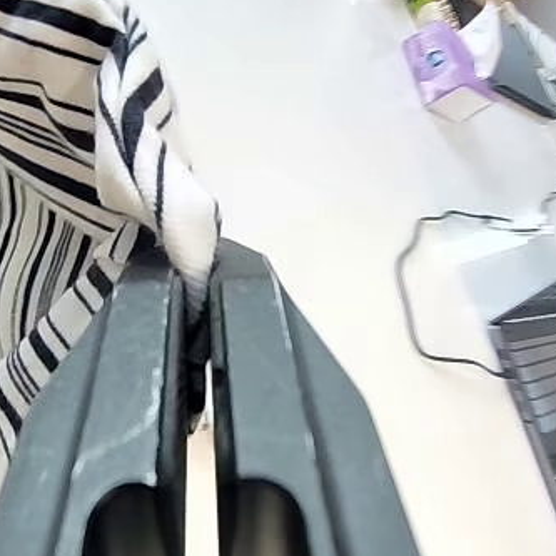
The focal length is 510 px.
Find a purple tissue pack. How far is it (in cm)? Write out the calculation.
Pixel: (453, 92)
Opposite edges: (419, 31), (468, 116)
Apparent size = sqrt((468 - 419)^2 + (116 - 31)^2) = 98 px
Physical size ≈ 14.7 cm
Distance = focal length * physical size / apparent size = 510 * 14.7 / 98 = 76.5 cm
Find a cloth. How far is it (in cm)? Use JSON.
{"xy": [42, 167], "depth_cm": 12.3}
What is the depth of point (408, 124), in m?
0.68
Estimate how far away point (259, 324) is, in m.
0.07
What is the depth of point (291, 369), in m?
0.06
